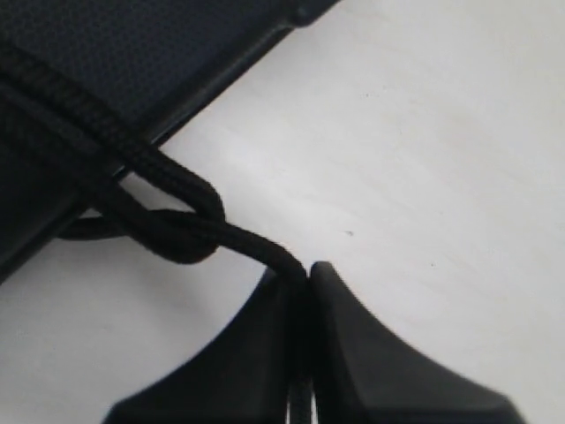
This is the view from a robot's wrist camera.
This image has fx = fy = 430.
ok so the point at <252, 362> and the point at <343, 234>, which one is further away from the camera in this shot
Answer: point at <343, 234>
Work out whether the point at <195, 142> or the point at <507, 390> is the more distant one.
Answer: point at <507, 390>
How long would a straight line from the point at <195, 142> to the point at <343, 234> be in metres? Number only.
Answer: 0.078
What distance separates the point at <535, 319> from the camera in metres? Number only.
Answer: 0.251
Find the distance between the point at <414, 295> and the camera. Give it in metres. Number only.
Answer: 0.215
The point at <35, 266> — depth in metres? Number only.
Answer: 0.152
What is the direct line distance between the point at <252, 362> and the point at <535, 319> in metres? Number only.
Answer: 0.239
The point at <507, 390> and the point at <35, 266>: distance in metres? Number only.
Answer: 0.249
